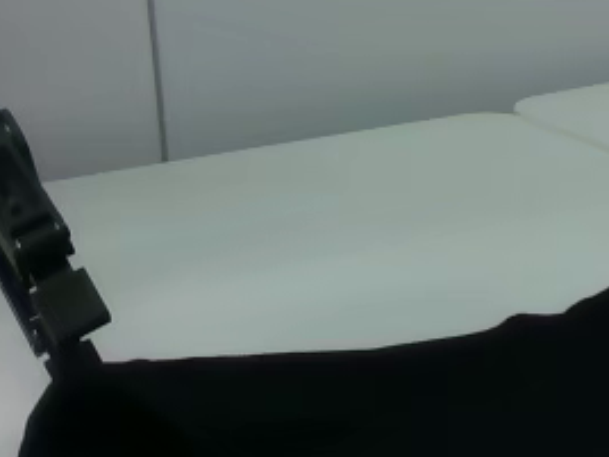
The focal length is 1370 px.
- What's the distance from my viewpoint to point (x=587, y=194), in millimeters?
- Roughly 718 mm from the viewpoint.
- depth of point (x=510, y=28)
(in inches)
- About 37.1 in.
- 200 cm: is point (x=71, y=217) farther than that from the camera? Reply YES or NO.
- NO.
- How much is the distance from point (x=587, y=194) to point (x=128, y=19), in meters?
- Around 0.317 m, point to point.
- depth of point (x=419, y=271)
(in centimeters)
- About 63.2 cm from the camera.
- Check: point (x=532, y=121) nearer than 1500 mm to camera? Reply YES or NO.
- YES.
